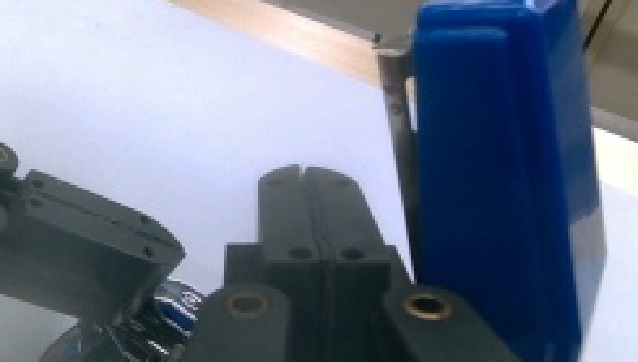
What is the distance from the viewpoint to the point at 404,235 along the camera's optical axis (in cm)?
22.4

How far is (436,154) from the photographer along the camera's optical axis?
0.074m

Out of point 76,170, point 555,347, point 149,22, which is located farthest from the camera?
point 149,22

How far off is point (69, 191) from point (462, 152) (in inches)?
3.51

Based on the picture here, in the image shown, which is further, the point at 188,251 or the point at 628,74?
the point at 628,74

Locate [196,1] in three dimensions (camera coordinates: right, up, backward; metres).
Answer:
(-0.091, 0.133, -0.411)

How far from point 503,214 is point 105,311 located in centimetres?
9.4

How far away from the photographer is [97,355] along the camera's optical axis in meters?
0.131

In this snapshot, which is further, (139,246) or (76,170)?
(76,170)

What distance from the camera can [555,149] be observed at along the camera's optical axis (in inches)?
2.83

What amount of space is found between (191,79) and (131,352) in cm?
18.1

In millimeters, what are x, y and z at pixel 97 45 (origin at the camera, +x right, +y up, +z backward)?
(-120, 73, -294)

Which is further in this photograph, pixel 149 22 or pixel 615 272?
pixel 149 22

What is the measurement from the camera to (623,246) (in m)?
0.245

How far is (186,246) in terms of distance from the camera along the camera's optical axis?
196 millimetres

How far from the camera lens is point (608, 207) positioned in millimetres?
265

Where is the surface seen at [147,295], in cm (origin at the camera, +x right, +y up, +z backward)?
(-4.2, -2.8, -13.3)

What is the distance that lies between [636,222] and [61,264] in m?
0.239

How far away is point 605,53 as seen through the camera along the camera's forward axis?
50.73 inches

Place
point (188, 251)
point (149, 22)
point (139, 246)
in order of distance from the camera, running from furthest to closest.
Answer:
point (149, 22) → point (188, 251) → point (139, 246)

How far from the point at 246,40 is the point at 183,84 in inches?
2.56

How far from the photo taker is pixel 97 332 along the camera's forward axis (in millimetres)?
134

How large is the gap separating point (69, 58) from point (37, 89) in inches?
1.32
